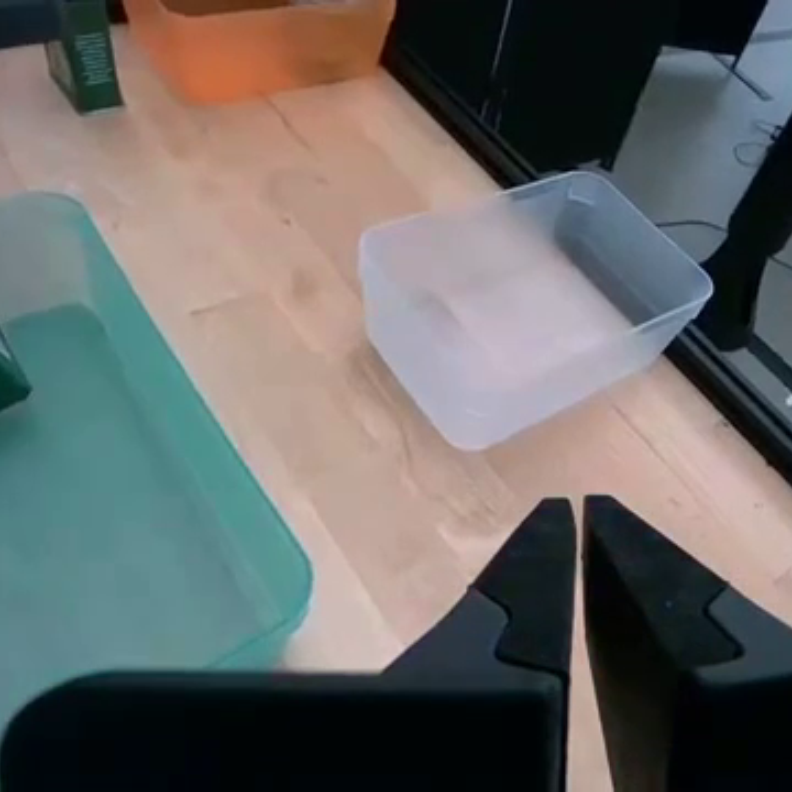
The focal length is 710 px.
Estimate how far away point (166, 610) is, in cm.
30.6
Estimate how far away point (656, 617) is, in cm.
6.7
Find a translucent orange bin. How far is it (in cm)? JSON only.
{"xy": [234, 51], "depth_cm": 50.6}
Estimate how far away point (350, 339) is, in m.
0.423
